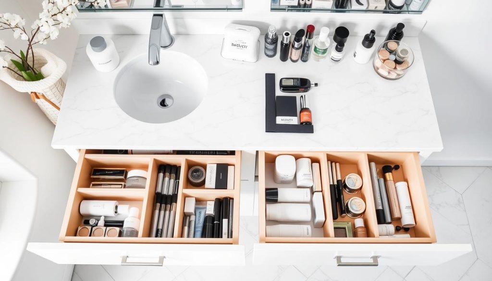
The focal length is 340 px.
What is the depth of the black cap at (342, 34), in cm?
117.6
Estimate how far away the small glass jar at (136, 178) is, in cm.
118.0
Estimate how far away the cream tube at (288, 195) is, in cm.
115.2
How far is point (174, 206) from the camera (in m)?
1.176
